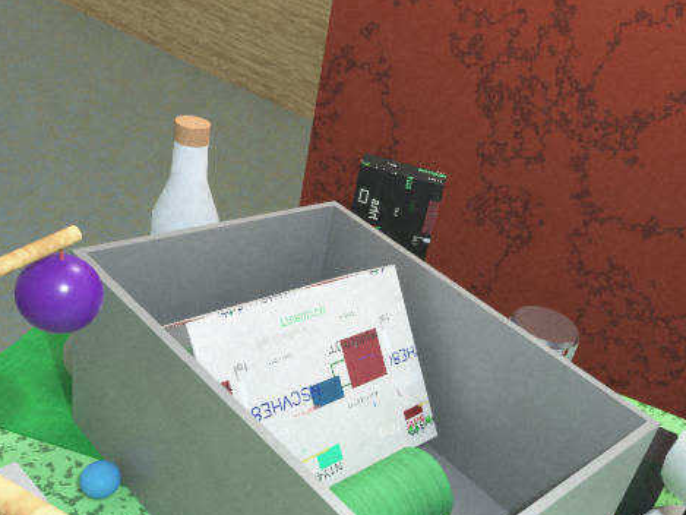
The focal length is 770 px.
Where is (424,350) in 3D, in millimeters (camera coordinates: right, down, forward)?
(76, 86, 711)

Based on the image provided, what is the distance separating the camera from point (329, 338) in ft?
2.077

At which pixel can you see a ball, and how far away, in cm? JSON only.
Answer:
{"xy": [100, 479], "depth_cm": 61.0}

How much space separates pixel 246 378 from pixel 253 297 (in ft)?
0.603

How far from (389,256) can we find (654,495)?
0.326 m

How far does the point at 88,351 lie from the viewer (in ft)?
2.075

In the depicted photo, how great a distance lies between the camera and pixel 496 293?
121.1 cm

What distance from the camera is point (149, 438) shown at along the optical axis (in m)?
0.584

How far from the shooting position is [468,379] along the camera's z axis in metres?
0.676

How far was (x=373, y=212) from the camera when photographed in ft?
2.898

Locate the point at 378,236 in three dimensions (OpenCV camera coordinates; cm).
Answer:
(3.3, -2.0, 72.9)

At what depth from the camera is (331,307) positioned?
639 millimetres

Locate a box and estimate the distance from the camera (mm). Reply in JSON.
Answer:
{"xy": [322, 369], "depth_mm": 624}

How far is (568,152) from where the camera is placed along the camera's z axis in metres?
1.081
